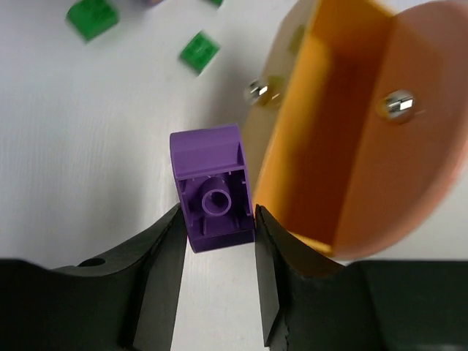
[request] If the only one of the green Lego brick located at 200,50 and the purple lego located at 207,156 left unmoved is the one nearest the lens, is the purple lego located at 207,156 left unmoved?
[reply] Yes
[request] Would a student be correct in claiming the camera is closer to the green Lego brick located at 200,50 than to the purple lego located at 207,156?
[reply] No
